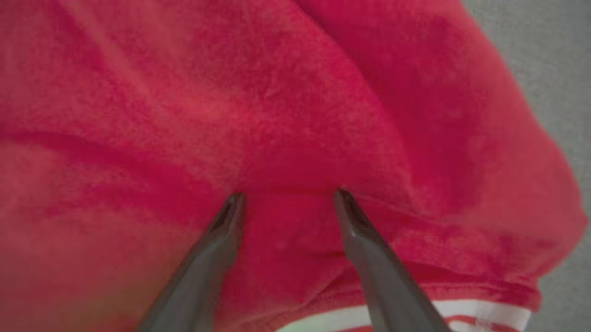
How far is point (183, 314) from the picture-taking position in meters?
0.06

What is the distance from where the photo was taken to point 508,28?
151 mm

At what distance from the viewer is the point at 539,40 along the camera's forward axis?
15.1cm

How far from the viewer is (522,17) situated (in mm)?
154

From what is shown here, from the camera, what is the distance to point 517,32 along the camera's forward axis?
0.15m
